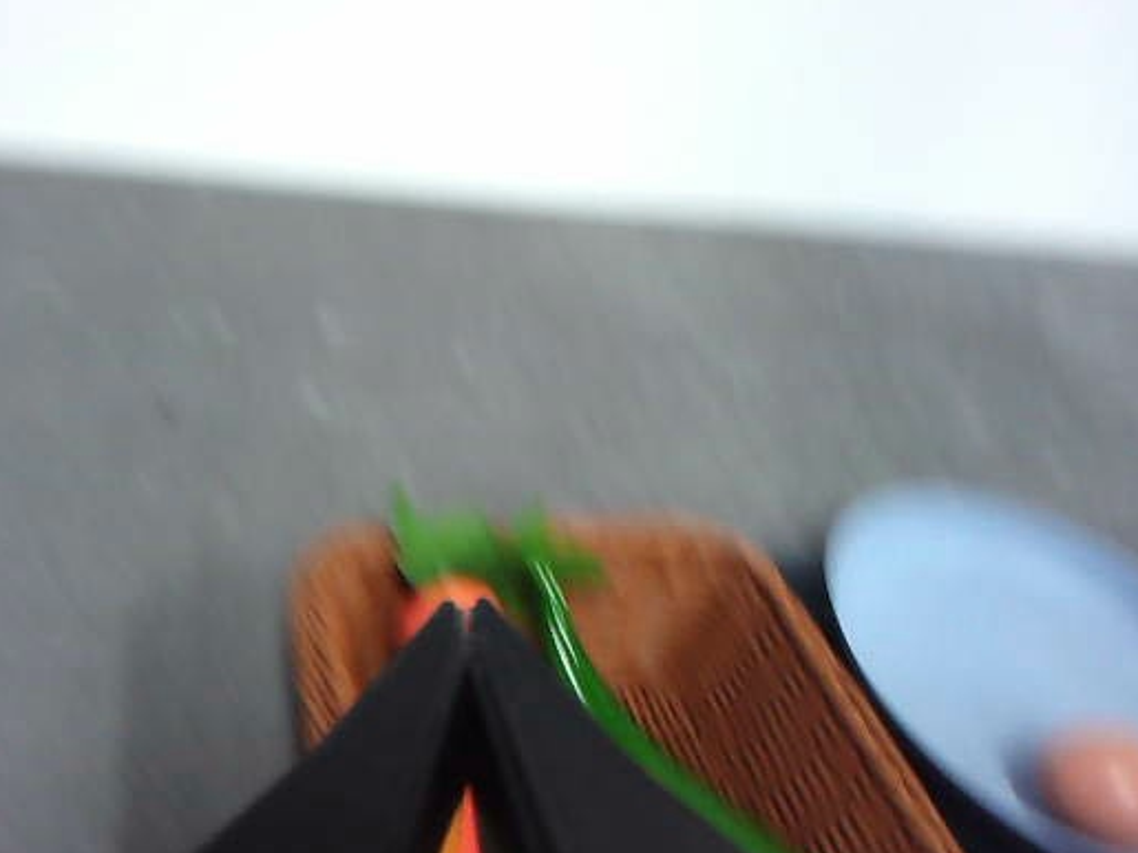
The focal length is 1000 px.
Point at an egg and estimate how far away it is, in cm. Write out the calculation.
Position in the image: (1097, 770)
Opposite edges: (1098, 728), (1098, 838)
Size in the image = 838 - 728 = 110 px
Real size: about 4.6 cm
Distance = focal length * real size / size in the image = 1000 * 4.6 / 110 = 41.8 cm
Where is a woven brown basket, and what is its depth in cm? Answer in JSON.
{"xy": [723, 666], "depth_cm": 41.0}
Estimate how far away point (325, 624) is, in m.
0.341
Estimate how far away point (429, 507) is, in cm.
50.6
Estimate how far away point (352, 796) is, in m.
0.081
